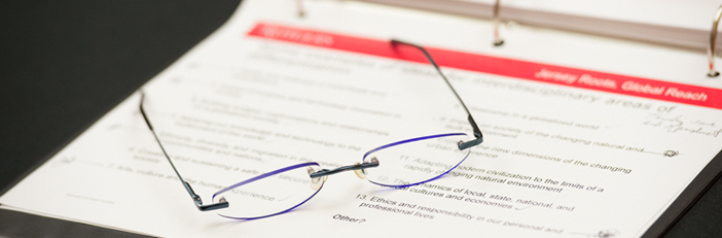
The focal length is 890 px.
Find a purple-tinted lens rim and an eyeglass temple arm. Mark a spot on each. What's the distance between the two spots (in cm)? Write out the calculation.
Purple-tinted lens rim: at (414, 140), depth ≈ 40.9 cm
Eyeglass temple arm: at (175, 170), depth ≈ 41.7 cm
Gap in the image plane ≈ 11.3 cm
Depth gap = 41.7 - 40.9 = 0.8 cm
Distance = √(gap in the image plane² + depth gap²) = √(11.3² + 0.8²) = 11.3 cm
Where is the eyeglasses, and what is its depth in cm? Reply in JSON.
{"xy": [313, 176], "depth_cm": 39.3}
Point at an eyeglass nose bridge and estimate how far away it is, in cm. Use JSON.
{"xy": [346, 168], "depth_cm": 39.3}
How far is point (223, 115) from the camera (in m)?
0.466
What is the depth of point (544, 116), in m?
0.429
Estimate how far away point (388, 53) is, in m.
0.499
